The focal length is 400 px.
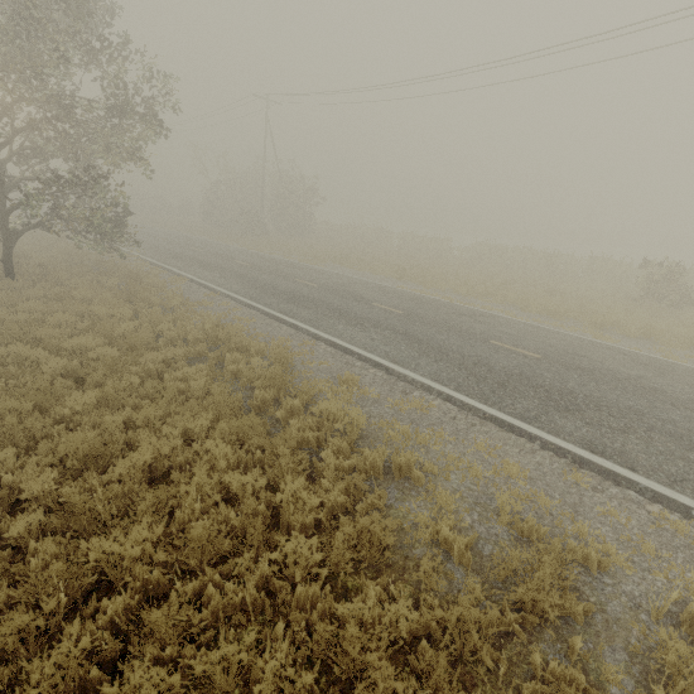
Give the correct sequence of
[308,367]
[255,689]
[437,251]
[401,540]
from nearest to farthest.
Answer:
1. [255,689]
2. [401,540]
3. [308,367]
4. [437,251]

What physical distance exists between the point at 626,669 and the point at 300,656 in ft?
10.0

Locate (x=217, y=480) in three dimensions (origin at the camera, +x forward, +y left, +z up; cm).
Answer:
(567, 178, -182)

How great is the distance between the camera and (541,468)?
261 inches

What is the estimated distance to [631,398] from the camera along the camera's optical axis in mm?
8691

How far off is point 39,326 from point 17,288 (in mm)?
5662

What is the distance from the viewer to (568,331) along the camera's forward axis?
14308 millimetres

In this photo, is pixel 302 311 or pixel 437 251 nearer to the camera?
pixel 302 311

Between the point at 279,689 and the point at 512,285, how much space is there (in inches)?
832

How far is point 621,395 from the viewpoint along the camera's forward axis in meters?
8.79

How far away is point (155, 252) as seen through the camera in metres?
24.1

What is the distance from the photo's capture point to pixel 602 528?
5.46 meters

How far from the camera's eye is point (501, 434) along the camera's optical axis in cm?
750

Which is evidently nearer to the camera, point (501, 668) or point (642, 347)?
point (501, 668)

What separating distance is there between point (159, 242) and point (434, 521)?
92.9 feet

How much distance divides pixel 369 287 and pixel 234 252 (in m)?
11.4

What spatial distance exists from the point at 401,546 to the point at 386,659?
1345mm

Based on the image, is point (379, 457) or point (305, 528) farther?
point (379, 457)

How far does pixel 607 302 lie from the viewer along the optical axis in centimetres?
1845

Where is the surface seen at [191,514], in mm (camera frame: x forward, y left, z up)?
(5231, 1974, -2109)

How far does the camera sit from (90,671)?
3.63 m

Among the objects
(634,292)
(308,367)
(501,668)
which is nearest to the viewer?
(501,668)
